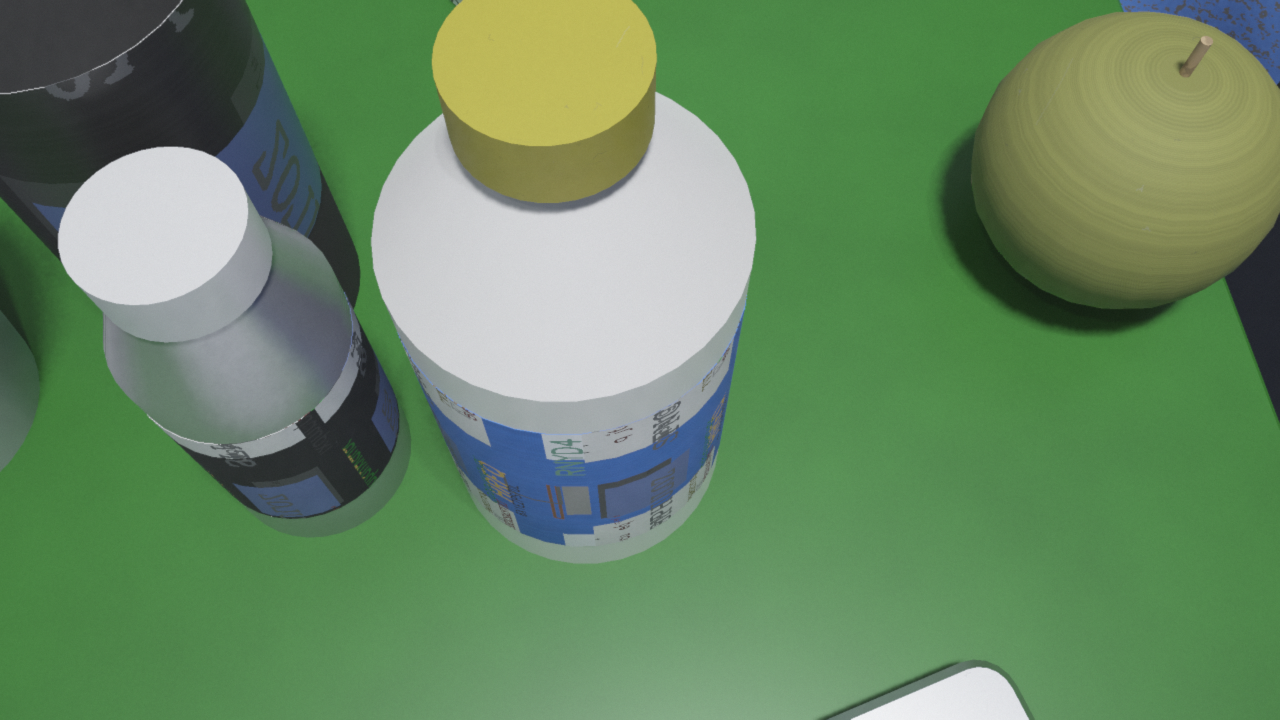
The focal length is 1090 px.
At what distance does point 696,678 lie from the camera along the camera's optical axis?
246mm

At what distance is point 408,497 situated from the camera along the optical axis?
0.264 m

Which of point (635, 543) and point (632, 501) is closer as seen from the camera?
point (632, 501)

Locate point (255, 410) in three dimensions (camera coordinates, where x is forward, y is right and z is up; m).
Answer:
(0.196, -0.069, -0.009)

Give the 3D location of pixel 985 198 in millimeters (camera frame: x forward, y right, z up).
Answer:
(265, 84, 39)

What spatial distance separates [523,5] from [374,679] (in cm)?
16.0

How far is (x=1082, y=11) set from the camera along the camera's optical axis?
0.331 m

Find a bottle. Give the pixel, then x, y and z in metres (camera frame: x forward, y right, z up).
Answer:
(236, 341), at (0.186, -0.069, 0.003)

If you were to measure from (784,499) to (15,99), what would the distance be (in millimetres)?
179

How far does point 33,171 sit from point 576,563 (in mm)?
139

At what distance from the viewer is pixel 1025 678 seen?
0.246 metres

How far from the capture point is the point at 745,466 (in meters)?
0.268

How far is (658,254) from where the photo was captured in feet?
0.537

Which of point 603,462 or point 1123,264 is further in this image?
point 1123,264

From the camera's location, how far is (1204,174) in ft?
0.763

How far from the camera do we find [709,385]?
19.4cm

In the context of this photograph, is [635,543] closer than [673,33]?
Yes

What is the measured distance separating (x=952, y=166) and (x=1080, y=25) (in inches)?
2.25
